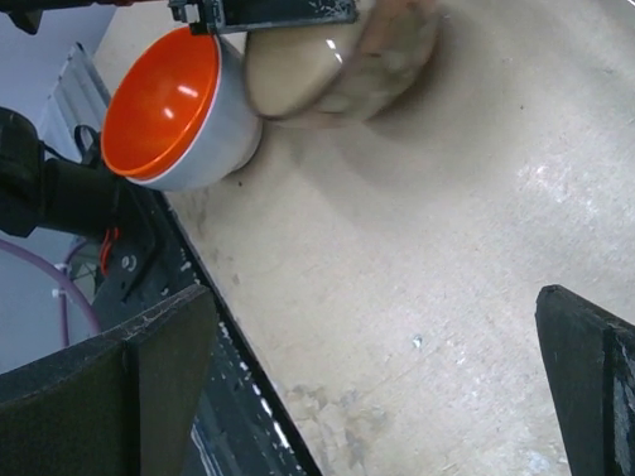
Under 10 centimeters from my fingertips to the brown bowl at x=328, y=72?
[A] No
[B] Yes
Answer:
[A]
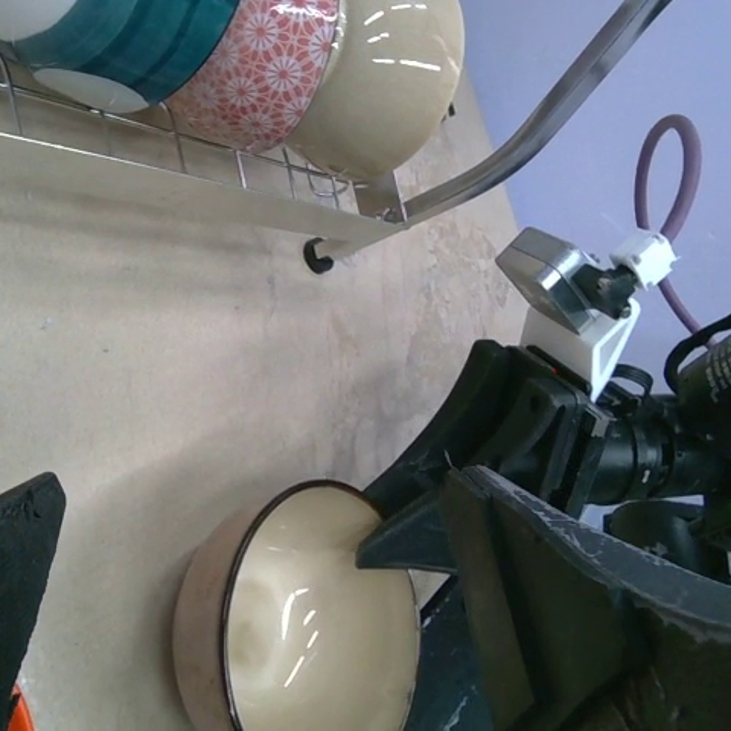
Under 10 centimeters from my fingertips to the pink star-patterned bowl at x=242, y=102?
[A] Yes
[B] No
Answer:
[B]
